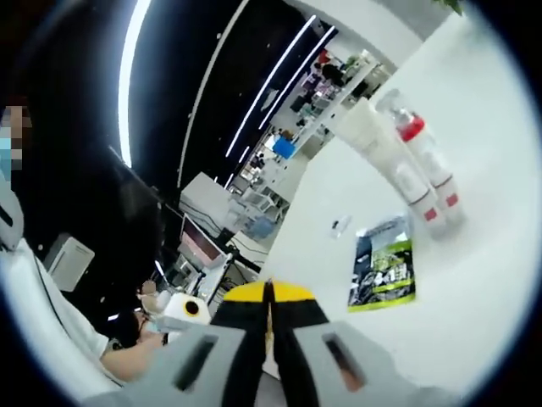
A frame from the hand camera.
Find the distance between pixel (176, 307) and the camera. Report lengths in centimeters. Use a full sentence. Along the camera's viewing axis, pixel (176, 307) is 19.4 cm out.
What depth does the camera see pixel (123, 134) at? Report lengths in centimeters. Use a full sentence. Pixel (123, 134) sits 142.8 cm from the camera.
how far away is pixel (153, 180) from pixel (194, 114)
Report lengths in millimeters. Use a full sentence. distance from pixel (194, 114) to pixel (153, 180) is roughly 1649 mm
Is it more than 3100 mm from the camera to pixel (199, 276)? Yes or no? no
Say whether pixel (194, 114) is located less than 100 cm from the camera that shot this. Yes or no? no
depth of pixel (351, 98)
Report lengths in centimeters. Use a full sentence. Pixel (351, 98) has a depth from the camera of 259.8 cm.
